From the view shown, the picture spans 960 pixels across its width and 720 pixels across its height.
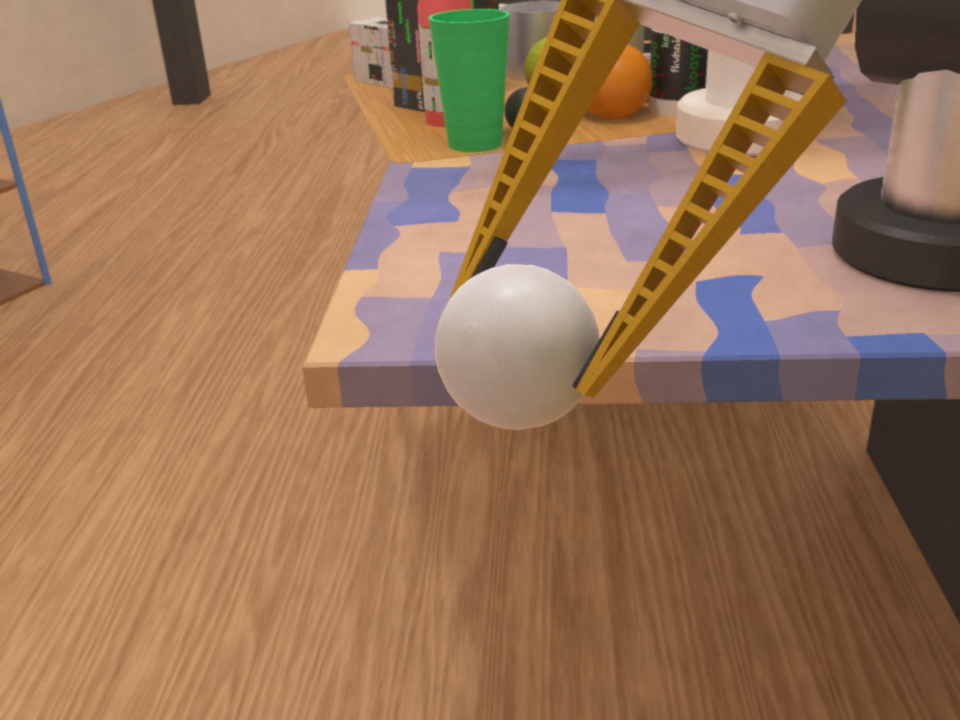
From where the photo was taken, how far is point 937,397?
0.53 metres

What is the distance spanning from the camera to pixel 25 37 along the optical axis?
3.72 m

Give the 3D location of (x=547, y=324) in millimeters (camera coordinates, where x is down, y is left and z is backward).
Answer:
(-11, -21, -308)

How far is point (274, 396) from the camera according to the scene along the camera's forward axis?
184.7 cm

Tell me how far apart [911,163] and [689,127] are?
0.29m

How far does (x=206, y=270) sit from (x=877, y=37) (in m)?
2.06

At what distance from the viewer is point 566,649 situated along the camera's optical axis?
1244 millimetres

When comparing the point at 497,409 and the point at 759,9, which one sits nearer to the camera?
the point at 759,9

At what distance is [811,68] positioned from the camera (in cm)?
28.2

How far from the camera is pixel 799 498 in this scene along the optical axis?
1498mm

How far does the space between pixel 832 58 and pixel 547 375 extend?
1.00 meters

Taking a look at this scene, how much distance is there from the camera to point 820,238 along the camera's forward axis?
2.181 ft

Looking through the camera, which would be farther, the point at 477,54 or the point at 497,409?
the point at 477,54

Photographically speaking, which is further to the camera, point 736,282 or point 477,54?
point 477,54

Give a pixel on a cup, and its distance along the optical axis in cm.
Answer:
[471,75], 84.0 cm

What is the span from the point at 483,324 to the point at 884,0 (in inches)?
15.09

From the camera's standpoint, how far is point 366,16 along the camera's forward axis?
18.207 feet

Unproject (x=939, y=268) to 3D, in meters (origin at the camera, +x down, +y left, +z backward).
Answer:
(-0.054, -0.272, -0.574)
